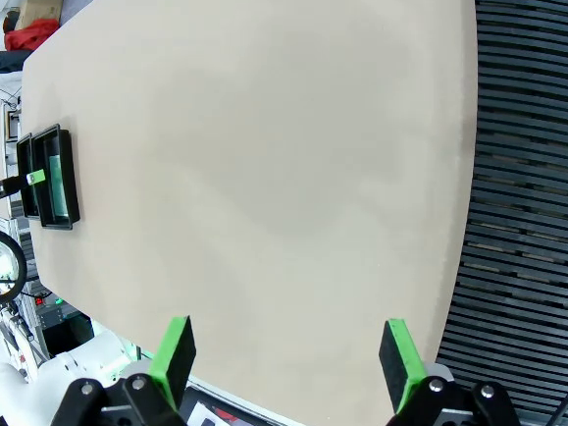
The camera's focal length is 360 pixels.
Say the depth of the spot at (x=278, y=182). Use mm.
Roughly 330 mm from the viewpoint.
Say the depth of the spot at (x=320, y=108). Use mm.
Roughly 293 mm from the viewpoint.
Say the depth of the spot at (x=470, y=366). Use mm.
Roughly 234 mm from the viewpoint.
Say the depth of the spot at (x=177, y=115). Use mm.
Roughly 385 mm from the viewpoint.
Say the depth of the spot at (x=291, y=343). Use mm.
Roughly 354 mm from the viewpoint.
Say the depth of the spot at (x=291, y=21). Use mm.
Roughly 291 mm from the viewpoint.
